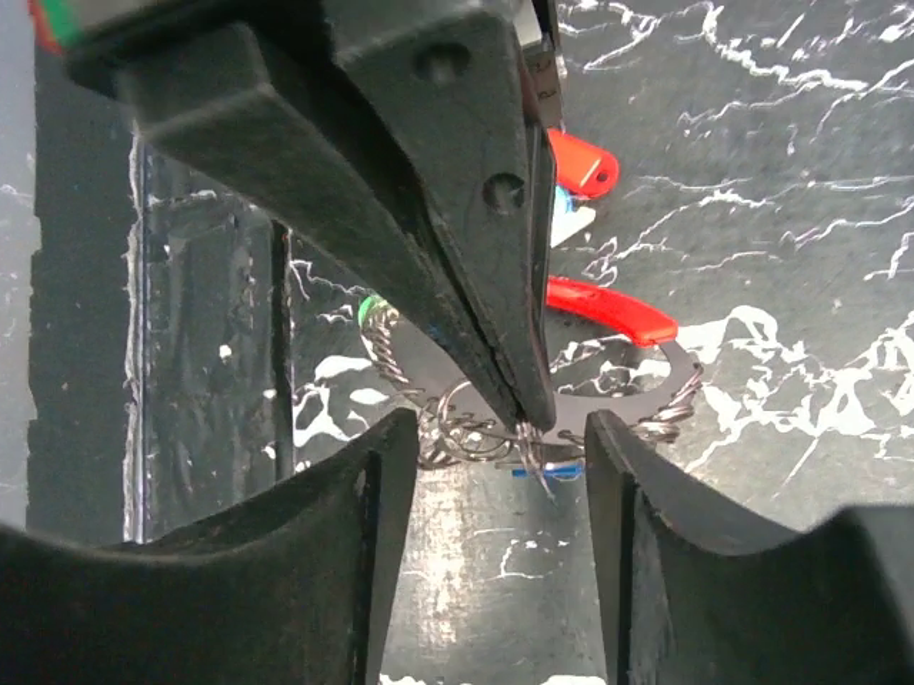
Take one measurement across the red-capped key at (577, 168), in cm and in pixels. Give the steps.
Physical size ≈ 2.2 cm
Opposite edges: (568, 189), (588, 143)
Apparent size = √((588 - 568)² + (189 - 143)²) = 50 px
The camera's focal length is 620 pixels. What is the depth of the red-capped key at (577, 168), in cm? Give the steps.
Distance = focal length × physical size / apparent size = 620 × 2.2 / 50 = 27.3 cm
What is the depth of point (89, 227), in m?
0.294
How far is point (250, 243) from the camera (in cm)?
29.0
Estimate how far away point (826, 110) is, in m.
0.275
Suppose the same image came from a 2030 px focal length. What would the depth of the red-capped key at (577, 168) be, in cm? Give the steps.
Distance = focal length × physical size / apparent size = 2030 × 2.2 / 50 = 89.3 cm
